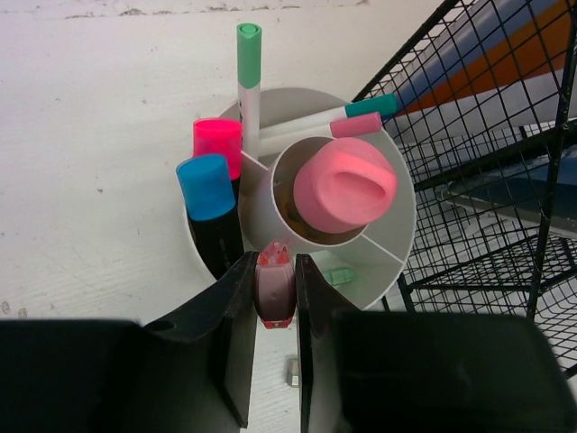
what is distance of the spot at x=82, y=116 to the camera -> Approximately 27.1 cm.
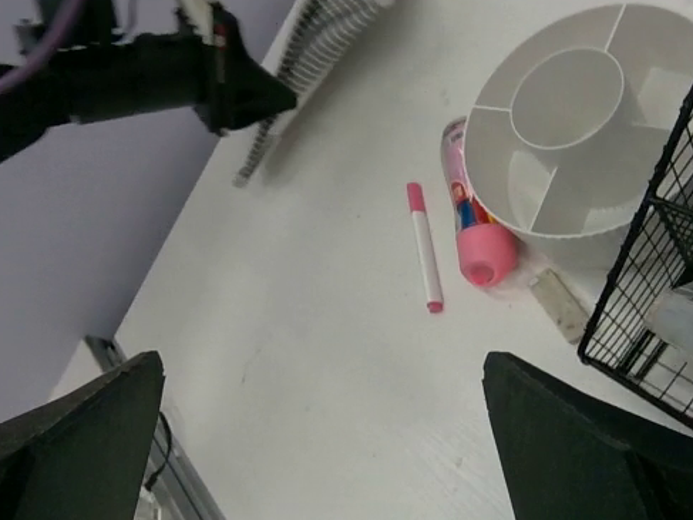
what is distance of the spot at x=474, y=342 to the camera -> Approximately 43.7 cm.
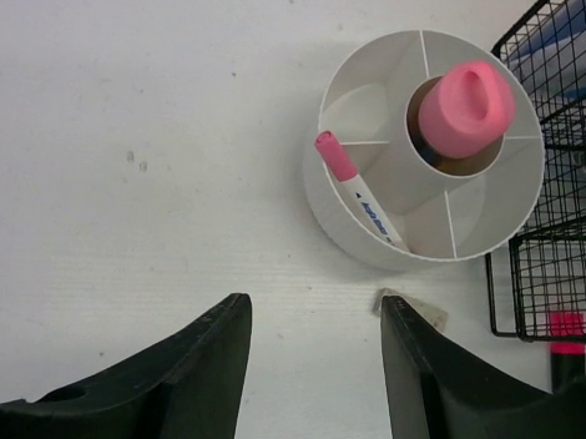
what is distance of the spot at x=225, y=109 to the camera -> Approximately 37.6 cm.
